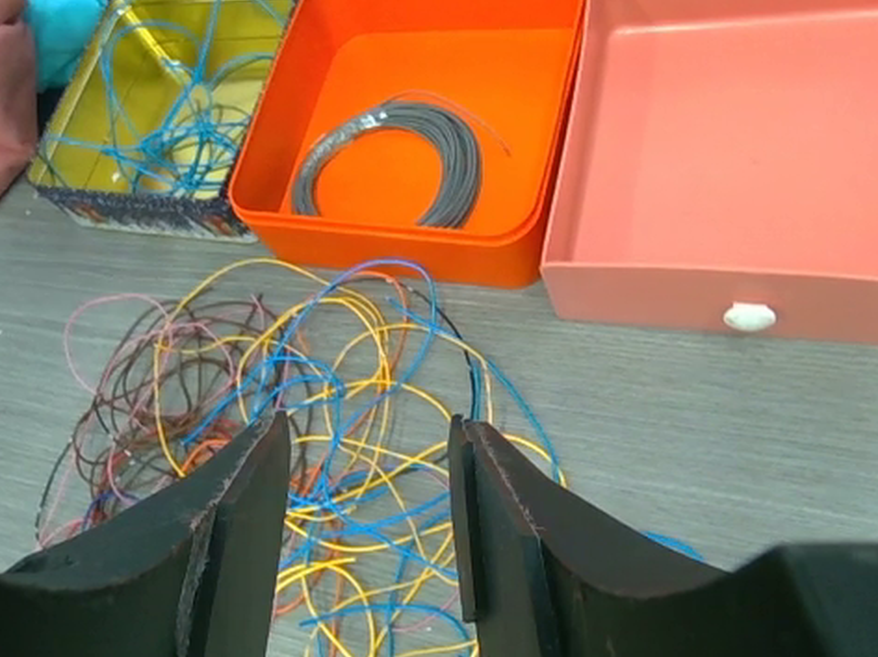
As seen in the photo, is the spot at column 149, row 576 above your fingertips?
no
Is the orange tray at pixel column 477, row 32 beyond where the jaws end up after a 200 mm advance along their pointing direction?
yes
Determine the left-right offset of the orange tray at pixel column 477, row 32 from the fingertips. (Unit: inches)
2.5 to the right
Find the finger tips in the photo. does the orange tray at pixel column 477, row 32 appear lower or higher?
higher
